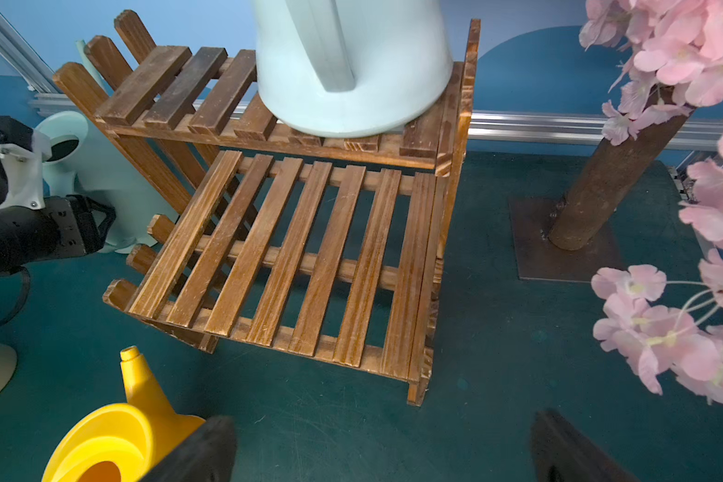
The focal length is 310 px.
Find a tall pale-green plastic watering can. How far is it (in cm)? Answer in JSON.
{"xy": [335, 89], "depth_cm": 18.2}
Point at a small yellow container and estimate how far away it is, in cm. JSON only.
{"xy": [128, 434], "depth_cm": 28.4}
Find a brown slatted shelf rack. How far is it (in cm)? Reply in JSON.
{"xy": [187, 299], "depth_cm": 30.6}
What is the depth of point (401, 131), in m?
0.220
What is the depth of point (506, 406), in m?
0.371
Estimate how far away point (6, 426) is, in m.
0.410
